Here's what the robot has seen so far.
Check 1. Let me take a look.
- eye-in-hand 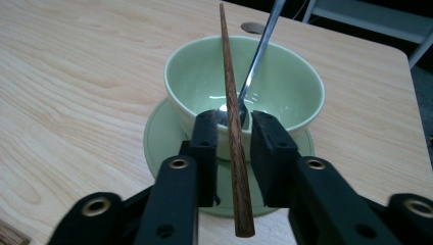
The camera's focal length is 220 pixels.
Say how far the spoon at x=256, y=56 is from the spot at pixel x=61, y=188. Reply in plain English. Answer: 19.6 cm
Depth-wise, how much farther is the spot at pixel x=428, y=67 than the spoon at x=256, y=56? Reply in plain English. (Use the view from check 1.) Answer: The gap is 140.7 cm.
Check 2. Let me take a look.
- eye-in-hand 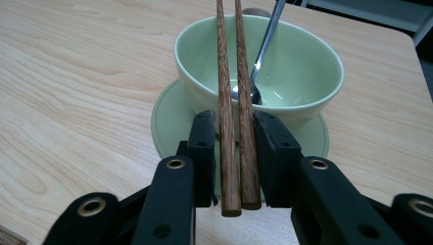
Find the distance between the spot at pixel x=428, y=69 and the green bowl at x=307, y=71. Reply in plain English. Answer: approx 198.0 cm
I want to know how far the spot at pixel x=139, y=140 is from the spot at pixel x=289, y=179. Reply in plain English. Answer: About 14.2 cm.
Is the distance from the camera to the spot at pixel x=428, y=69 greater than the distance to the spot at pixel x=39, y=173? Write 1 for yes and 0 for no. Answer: 1
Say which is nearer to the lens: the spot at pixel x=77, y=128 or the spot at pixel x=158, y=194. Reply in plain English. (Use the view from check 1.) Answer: Going with the spot at pixel x=158, y=194.
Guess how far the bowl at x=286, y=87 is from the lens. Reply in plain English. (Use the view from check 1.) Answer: Roughly 20.8 cm from the viewpoint.
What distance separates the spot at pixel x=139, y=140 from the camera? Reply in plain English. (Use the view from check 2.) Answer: Around 18.5 cm.
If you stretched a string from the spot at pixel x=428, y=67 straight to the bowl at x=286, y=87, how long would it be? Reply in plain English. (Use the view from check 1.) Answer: 208.0 cm or so.
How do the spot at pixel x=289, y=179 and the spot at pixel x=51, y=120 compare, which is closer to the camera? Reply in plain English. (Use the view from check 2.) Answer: The spot at pixel x=289, y=179 is closer to the camera.
